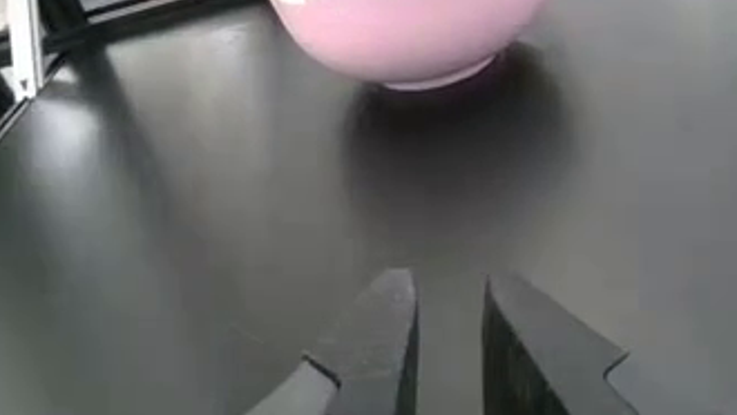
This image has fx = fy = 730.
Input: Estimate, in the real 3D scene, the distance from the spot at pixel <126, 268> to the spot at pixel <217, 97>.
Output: about 190 millimeters
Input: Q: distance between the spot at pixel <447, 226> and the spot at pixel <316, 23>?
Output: about 135 millimeters
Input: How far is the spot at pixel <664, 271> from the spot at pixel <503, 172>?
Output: about 102 millimeters
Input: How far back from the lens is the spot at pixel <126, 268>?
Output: about 392 millimeters
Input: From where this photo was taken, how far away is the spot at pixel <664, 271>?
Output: about 286 millimeters
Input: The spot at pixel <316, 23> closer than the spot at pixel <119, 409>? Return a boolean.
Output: false
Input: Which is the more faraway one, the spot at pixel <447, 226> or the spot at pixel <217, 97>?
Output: the spot at pixel <217, 97>
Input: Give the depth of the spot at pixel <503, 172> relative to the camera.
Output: about 366 millimeters
